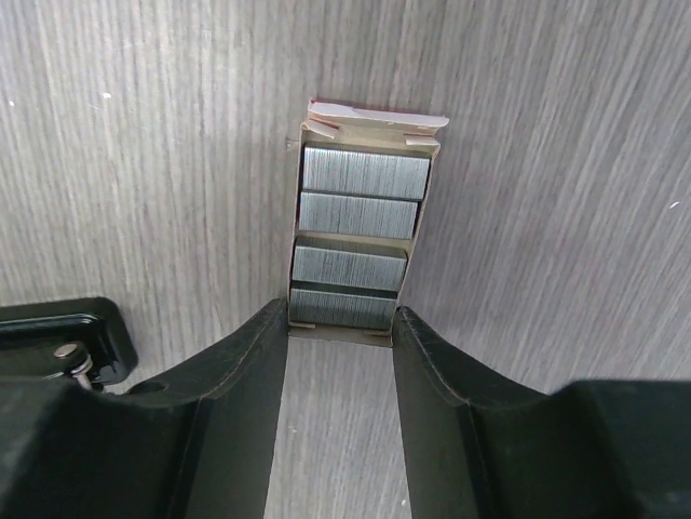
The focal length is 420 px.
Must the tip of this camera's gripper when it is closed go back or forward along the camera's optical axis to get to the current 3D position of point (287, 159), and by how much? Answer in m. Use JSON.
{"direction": "back", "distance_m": 0.021}

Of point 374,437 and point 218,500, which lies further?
point 374,437

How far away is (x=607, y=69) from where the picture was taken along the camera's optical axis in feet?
0.408

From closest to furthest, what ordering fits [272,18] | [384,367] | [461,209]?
[272,18] < [461,209] < [384,367]

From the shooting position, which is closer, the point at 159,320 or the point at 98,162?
the point at 98,162

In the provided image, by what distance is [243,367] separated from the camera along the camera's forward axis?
0.087 meters

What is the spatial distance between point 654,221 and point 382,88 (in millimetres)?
109

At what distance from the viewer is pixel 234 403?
0.079 metres

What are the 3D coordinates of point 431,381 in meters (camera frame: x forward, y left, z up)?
(0.080, -0.016, -0.023)

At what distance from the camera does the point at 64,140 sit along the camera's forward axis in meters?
0.120

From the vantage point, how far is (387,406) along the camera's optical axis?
0.178 meters

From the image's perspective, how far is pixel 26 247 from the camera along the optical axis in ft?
0.439

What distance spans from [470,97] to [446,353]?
0.076 m

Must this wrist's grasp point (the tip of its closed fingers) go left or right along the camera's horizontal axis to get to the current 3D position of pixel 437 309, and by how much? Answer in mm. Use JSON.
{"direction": "right", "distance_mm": 37}

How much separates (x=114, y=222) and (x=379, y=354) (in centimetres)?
10.4

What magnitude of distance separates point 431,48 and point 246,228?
0.077 metres

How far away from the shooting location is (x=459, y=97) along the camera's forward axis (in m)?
0.124

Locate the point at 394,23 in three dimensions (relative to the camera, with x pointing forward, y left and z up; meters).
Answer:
(0.114, -0.013, 0.064)

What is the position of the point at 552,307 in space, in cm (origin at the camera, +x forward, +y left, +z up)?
(16.2, -7.9, -1.9)

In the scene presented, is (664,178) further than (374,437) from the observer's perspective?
No

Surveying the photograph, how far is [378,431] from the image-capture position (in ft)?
0.607

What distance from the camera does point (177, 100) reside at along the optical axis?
0.118m

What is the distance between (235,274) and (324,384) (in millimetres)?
59

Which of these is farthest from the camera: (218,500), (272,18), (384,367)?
(384,367)

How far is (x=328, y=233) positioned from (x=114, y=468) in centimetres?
9.5

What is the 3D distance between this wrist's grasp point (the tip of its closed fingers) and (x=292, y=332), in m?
0.018

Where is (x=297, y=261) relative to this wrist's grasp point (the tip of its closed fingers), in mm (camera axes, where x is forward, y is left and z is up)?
(-15, 13, 17)
